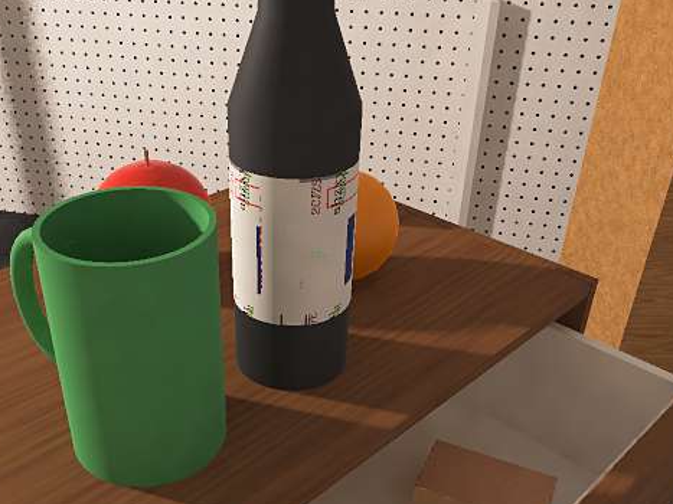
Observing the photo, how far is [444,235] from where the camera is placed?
53.2cm

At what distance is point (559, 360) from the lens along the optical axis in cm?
49.6

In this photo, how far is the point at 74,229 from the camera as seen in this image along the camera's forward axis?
1.008ft

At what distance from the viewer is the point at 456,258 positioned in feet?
1.649

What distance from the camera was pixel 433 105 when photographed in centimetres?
290.9

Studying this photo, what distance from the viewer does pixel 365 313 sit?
438 mm

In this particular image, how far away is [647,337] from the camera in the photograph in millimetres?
1590

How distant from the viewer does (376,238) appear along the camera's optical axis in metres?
0.436

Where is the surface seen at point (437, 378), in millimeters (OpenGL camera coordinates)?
(52, -66, -386)

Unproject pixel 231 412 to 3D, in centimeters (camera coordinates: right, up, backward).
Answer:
(-5.2, -7.9, -35.3)

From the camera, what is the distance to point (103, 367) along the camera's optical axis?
0.277m
